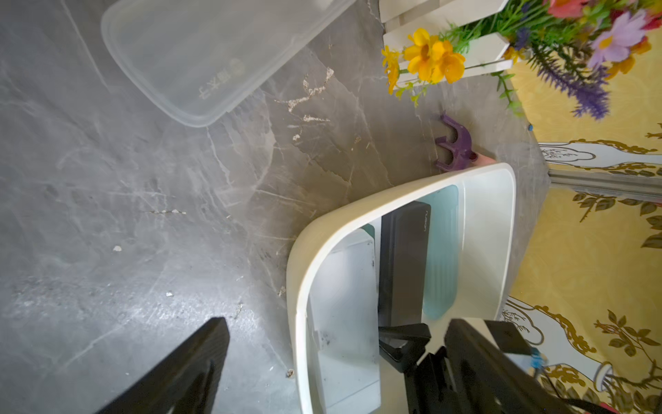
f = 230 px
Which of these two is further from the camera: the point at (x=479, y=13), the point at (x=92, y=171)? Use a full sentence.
Comparing the point at (x=92, y=171) and the point at (x=479, y=13), the more distant object is the point at (x=479, y=13).
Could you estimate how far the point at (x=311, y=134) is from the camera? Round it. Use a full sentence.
The point at (x=311, y=134) lies at roughly 9 inches from the camera.
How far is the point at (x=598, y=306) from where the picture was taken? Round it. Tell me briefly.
The depth at the point at (x=598, y=306) is 22 inches.
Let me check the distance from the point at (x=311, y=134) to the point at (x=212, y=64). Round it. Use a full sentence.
The vector from the point at (x=311, y=134) to the point at (x=212, y=64) has a length of 4 inches.
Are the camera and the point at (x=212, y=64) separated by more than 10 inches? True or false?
false
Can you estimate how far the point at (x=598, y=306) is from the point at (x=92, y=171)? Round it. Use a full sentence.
Taking depth into account, the point at (x=92, y=171) and the point at (x=598, y=306) are 38 inches apart.
